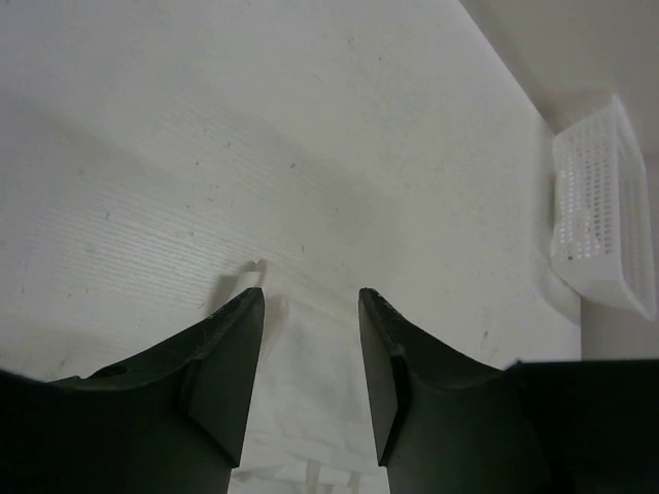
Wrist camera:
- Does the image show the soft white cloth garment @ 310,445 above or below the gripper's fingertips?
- Below.
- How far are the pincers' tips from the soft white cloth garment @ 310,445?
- 19.2 cm.
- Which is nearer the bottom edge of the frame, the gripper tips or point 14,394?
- Point 14,394.
